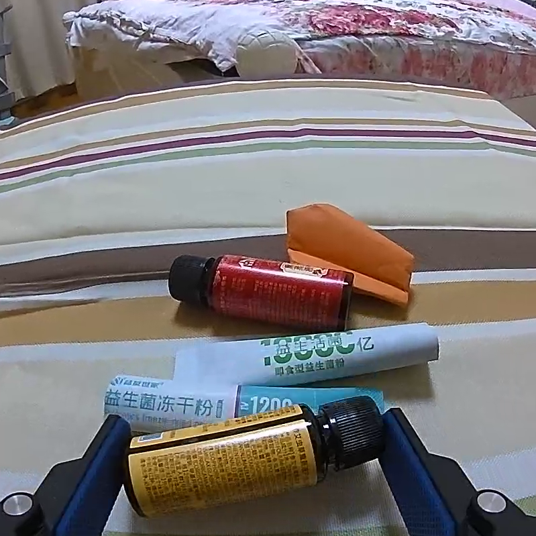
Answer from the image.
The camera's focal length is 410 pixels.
Where in the image can you see the striped bed?

(181, 168)

Where in the image can you see the floral quilt?

(335, 20)

Point to a white sachet.

(315, 355)

Give the pixel coordinates of an orange folded paper.

(349, 251)

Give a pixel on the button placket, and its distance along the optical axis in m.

button placket not visible

